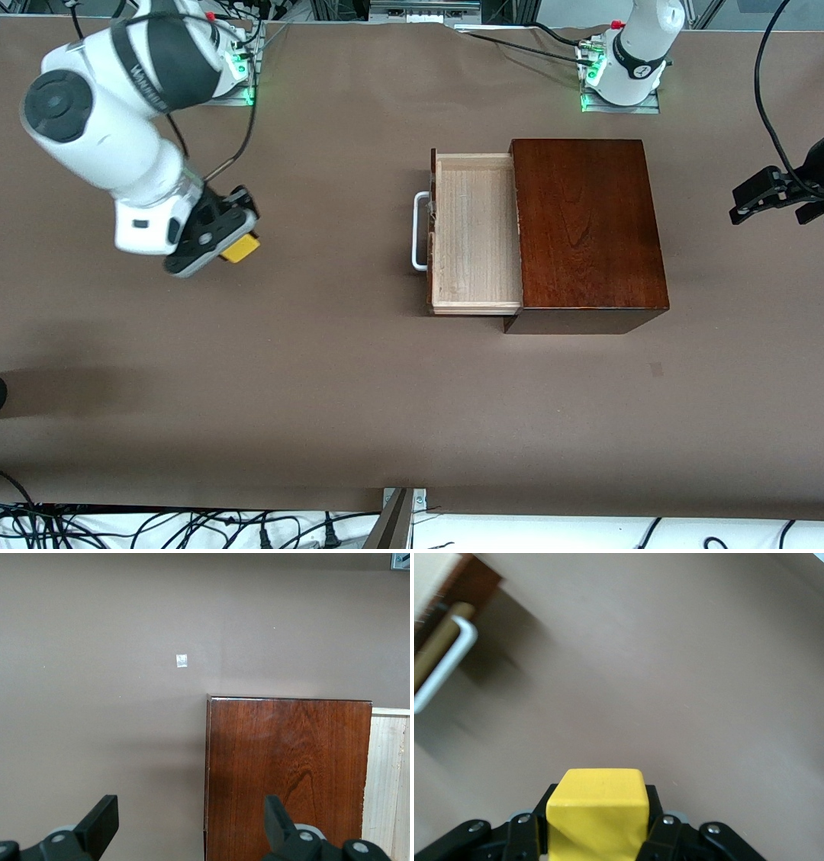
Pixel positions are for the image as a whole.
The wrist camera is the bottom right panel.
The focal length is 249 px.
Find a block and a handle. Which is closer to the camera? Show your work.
Block: pixel (596, 806), depth ~ 11.3 cm
Handle: pixel (447, 671), depth ~ 35.2 cm
Comparison: 11.3 < 35.2
Closer to the camera: block
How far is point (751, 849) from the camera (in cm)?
9.4
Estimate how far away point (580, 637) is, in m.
0.467
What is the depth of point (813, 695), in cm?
42.7
